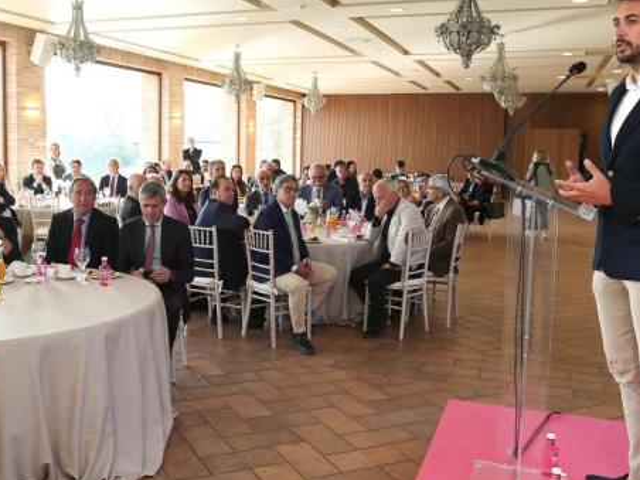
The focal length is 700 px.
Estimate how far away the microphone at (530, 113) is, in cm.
198.9
